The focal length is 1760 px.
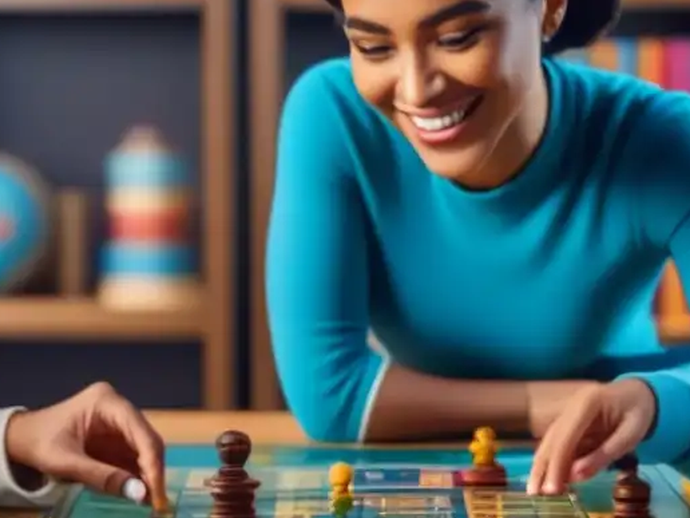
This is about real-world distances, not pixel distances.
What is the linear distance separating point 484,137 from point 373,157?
18cm

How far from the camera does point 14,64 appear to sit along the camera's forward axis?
2972 millimetres

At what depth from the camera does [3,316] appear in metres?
2.73

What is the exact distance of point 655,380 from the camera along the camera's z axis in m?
1.21

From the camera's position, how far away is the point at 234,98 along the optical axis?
2.74m

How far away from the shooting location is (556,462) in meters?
1.11

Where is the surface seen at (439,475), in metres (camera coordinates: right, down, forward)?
(0.07, 0.15, 1.23)

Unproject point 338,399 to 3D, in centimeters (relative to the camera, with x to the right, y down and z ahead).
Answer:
(0, 12, 145)

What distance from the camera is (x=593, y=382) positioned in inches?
59.7

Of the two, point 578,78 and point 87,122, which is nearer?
point 578,78

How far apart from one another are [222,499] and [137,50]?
198cm

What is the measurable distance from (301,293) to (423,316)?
11cm

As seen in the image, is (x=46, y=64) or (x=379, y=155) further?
(x=46, y=64)

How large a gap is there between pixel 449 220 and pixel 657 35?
153 cm

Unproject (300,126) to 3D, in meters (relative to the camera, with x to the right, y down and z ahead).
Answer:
(-0.04, -0.12, 1.55)

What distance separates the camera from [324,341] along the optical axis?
58.6 inches

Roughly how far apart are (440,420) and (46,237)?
1.51 meters

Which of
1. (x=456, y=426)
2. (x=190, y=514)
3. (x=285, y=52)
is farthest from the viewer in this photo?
(x=285, y=52)

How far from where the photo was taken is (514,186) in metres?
1.44

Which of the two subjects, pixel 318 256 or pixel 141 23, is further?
pixel 141 23

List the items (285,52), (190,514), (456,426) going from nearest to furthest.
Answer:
(190,514)
(456,426)
(285,52)

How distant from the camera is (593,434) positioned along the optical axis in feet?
3.83

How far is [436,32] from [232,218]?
4.96 ft
